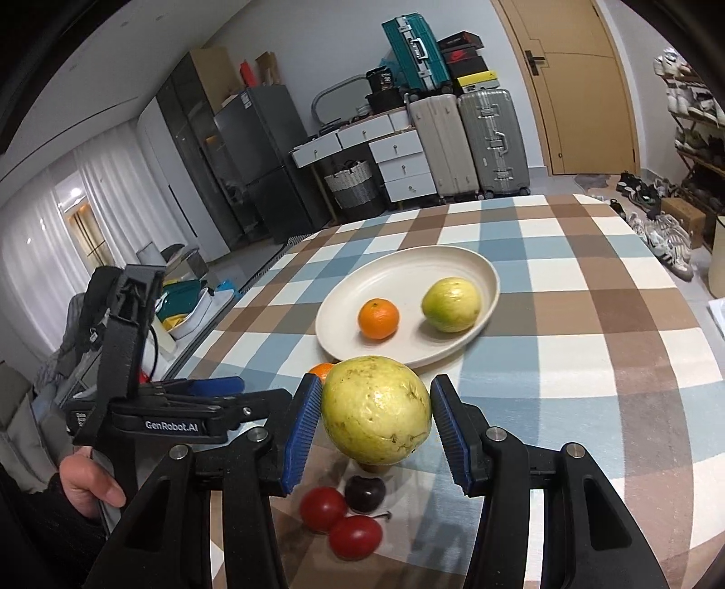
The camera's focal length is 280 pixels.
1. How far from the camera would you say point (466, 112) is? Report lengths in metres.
Looks like 1.283 metres.
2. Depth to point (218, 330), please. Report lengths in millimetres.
The camera is 442 millimetres from point (218, 330).
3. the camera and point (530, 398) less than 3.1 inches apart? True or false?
false
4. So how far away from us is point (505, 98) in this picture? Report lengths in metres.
It's about 1.120 metres away.
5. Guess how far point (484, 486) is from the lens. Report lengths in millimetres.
Depth: 61 millimetres.
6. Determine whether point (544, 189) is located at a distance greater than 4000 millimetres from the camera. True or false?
false
